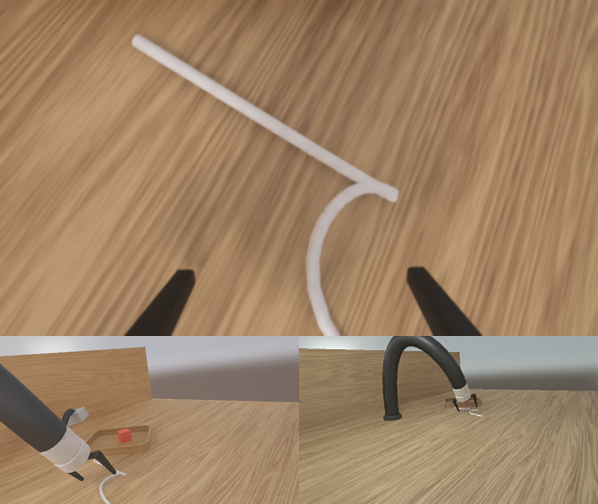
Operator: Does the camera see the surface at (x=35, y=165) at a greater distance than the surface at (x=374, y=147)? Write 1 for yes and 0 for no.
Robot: 0
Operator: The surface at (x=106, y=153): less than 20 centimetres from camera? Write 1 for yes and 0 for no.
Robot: 1
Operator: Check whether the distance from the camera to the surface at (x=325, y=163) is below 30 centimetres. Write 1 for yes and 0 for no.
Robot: 1
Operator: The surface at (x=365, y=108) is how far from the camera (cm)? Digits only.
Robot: 17.2
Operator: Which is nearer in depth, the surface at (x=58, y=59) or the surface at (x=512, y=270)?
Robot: surface at (x=58, y=59)
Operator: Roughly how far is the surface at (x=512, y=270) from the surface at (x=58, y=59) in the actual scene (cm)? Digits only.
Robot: 24.6
